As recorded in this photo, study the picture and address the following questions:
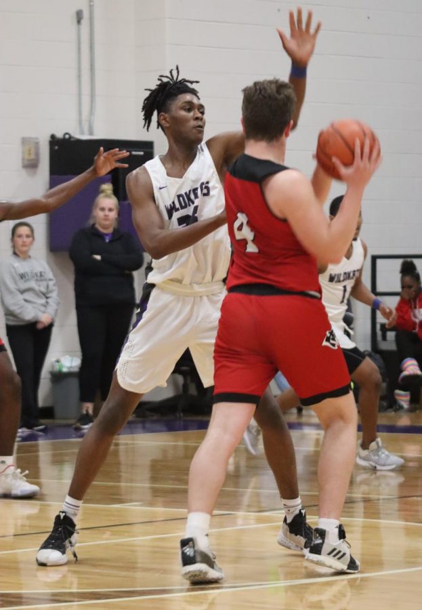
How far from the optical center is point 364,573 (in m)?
8.34

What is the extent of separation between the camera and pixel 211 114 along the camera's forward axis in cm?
2353

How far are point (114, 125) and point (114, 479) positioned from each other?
991 cm

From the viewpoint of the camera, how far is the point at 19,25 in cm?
2256

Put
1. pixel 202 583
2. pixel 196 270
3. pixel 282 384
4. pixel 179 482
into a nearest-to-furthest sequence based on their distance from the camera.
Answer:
pixel 202 583, pixel 196 270, pixel 179 482, pixel 282 384

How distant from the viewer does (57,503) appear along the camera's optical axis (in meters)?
12.3

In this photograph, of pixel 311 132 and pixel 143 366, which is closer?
pixel 143 366

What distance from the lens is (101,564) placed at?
8969 mm

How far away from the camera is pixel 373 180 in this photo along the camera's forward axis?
25.5 m

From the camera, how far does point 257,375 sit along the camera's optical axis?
804 centimetres

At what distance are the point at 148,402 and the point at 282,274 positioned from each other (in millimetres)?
15141

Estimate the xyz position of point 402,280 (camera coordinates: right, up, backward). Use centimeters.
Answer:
(203, 26, -2414)

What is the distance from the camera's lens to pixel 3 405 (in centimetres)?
1259

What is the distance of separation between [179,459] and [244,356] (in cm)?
792

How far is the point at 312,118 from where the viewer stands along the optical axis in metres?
24.7

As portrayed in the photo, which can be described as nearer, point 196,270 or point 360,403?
point 196,270

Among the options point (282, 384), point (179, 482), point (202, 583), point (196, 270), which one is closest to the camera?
point (202, 583)

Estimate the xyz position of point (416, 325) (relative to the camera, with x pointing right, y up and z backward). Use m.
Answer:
(2.15, -0.22, -23.80)

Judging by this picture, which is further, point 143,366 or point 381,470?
point 381,470

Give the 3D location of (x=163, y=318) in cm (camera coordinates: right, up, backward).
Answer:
(-20, -6, -956)

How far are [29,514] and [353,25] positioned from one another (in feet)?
47.3

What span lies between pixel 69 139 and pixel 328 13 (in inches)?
152

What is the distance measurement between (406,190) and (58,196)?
15592 mm
